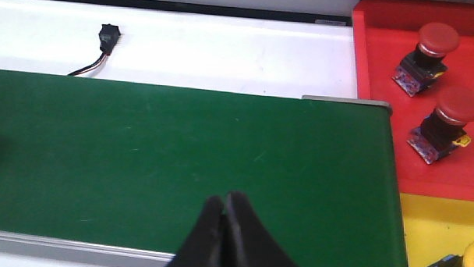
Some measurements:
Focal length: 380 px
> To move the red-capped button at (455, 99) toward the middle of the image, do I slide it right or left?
left
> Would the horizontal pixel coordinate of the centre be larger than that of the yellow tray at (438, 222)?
no
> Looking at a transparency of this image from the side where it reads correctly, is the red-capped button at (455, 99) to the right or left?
right
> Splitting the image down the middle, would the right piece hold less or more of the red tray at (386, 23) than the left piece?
more
